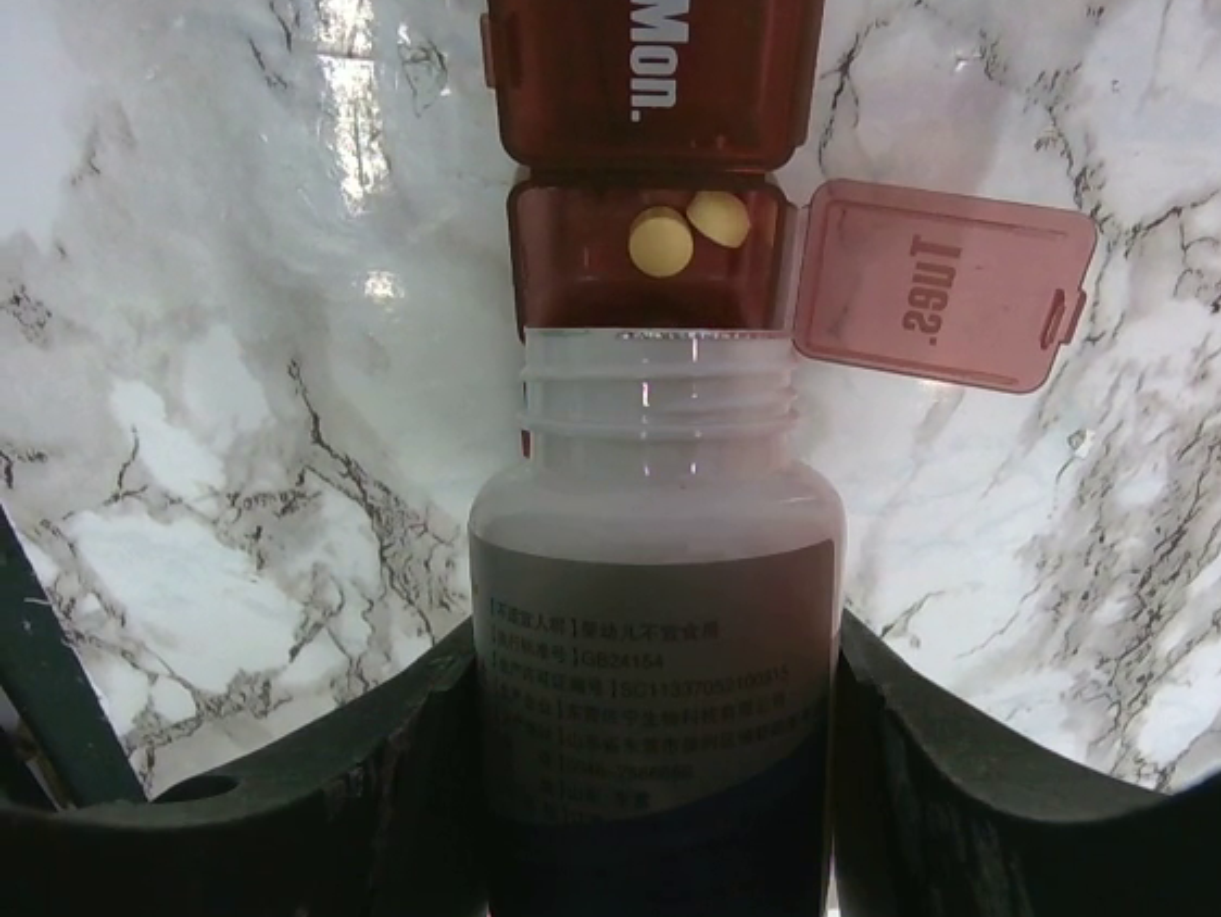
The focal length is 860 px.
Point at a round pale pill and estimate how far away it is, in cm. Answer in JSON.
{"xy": [659, 242], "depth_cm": 11.2}
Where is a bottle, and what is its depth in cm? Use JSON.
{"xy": [659, 557], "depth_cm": 9.4}
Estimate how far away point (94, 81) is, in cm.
12.0
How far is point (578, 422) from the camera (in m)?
0.099
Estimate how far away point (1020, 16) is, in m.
0.124
